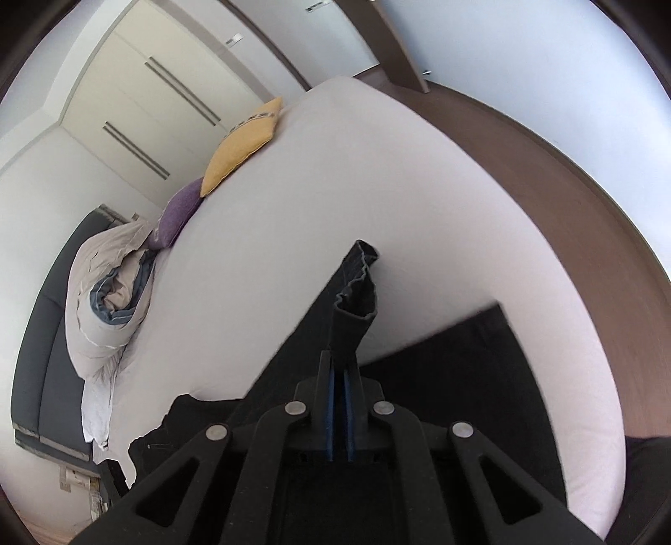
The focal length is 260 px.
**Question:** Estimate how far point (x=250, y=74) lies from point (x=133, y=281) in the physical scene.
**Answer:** 89.1 inches

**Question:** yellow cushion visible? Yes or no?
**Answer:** yes

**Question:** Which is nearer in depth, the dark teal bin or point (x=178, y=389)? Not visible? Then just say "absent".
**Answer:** absent

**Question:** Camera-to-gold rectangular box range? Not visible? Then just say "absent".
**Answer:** absent

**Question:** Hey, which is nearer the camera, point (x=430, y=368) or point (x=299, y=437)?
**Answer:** point (x=299, y=437)

